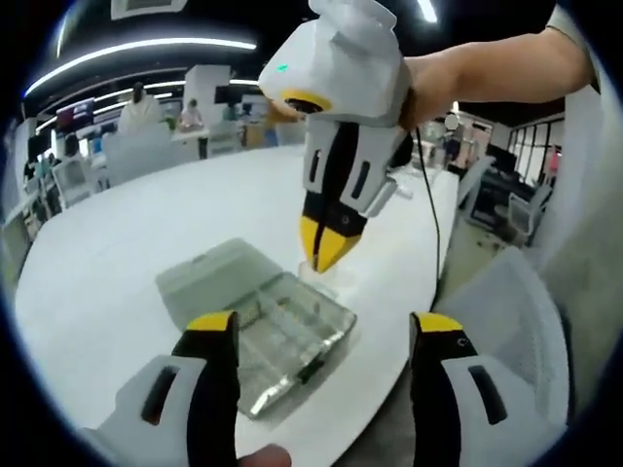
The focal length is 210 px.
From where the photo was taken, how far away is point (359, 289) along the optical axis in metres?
0.315

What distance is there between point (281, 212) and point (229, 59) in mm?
4966

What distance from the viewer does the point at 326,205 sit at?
159 mm

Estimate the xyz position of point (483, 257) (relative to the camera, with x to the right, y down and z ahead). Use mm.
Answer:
(1865, 349, 1816)

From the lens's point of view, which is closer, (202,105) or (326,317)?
(326,317)

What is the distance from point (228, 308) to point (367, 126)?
227mm

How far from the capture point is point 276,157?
107.9 centimetres

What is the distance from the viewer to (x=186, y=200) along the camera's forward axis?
1.727 feet

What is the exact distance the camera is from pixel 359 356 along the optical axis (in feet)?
0.702

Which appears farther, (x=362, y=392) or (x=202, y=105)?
(x=202, y=105)

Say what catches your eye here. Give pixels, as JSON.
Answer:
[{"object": "thin clear divider", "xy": [326, 282]}, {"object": "clear plastic compartment box", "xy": [258, 326]}, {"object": "white table", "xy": [117, 243]}]

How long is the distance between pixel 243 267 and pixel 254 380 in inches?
7.05

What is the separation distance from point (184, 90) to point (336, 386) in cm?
524.5

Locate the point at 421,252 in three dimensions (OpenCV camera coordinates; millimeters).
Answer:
(225, 57, 420)

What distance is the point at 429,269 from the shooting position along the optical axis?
367mm

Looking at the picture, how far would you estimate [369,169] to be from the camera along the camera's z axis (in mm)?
129

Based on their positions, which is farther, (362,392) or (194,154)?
(194,154)

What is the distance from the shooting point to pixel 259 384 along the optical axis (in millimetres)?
168
